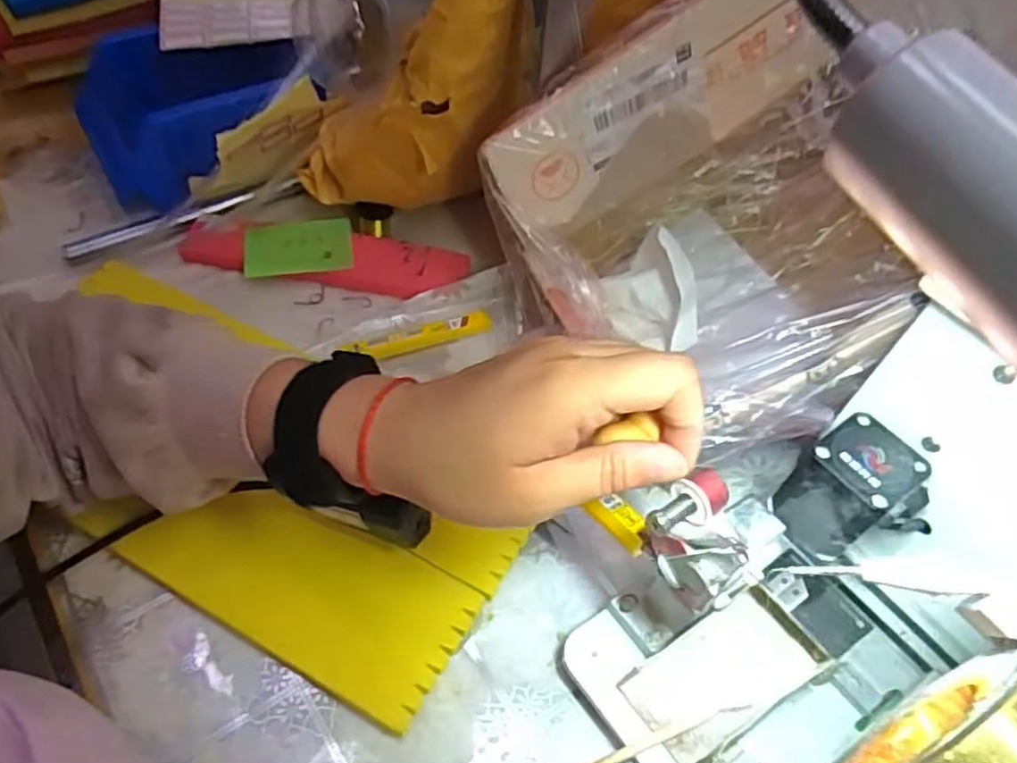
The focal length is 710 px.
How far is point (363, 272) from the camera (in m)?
0.50
